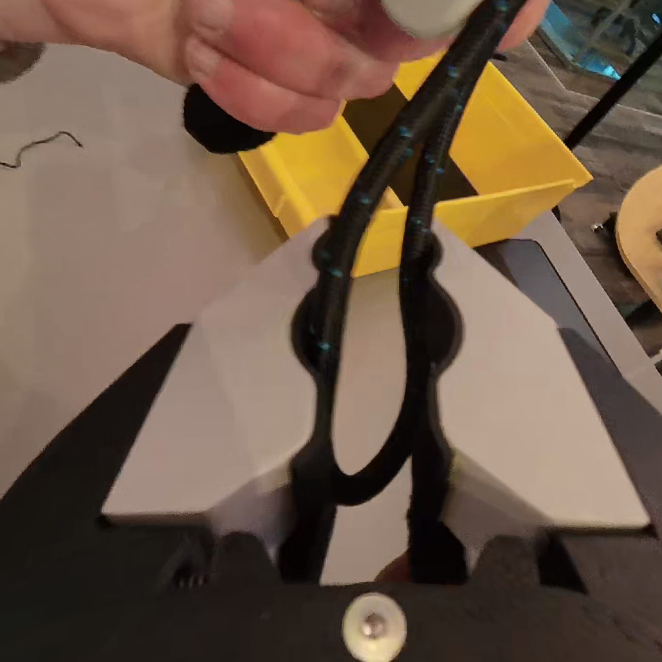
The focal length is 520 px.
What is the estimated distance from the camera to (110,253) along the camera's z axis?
34.8 cm

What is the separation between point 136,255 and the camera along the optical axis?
35.6 centimetres

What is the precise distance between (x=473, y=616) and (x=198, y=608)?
2.7 centimetres

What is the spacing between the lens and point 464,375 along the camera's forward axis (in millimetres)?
83

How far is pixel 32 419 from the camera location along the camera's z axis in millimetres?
284

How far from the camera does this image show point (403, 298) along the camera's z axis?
0.118 m

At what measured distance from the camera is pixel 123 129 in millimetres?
406

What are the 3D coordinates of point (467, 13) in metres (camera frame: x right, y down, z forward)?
(0.025, -0.058, 0.085)

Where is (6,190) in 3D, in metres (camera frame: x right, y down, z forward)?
(-0.206, -0.094, 0.342)

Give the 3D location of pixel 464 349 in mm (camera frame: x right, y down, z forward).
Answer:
(23, 2, 88)

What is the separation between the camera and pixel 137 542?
0.066 meters

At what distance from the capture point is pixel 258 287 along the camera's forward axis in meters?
0.104

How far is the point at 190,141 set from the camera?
1.408 feet
